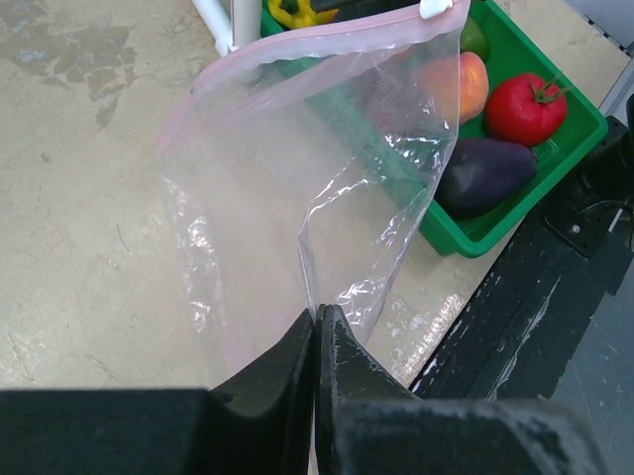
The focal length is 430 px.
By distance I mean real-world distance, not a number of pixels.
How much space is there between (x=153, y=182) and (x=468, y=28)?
1.188ft

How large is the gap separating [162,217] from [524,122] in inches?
14.18

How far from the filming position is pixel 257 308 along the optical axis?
0.858ft

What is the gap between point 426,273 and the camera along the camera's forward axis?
40.8 cm

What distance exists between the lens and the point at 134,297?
1.169 feet

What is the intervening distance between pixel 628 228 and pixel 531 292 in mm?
161

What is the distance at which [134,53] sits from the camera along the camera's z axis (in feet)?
1.408

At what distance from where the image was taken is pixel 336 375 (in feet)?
0.277

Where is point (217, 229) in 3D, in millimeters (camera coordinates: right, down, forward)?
(-62, -5, 272)

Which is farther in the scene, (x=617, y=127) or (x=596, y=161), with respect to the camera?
(x=617, y=127)

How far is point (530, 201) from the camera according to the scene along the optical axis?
0.381m

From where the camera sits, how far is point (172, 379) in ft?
1.118

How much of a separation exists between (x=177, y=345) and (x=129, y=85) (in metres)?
0.251

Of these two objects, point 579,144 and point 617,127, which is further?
point 617,127

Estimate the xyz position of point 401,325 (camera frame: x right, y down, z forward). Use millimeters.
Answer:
(78, 81, 387)

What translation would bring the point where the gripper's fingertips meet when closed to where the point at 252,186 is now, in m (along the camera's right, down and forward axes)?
(-0.043, -0.058, 0.126)

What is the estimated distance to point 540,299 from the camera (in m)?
0.414

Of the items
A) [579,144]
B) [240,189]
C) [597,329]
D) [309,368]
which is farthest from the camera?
[579,144]

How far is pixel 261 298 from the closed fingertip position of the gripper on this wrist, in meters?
0.120

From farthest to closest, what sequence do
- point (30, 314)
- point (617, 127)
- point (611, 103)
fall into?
point (611, 103) → point (617, 127) → point (30, 314)

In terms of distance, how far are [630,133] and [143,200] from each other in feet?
1.487

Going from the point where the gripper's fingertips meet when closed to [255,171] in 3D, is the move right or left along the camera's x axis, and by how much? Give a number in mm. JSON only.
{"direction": "left", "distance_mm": 41}

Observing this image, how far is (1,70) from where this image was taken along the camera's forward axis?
15.76 inches

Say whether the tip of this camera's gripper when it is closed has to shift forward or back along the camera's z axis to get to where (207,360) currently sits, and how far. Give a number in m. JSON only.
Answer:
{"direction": "forward", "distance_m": 0.201}

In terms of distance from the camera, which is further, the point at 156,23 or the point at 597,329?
the point at 156,23

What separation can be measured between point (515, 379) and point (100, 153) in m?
0.429

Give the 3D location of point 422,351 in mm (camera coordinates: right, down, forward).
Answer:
(97, 105, 382)
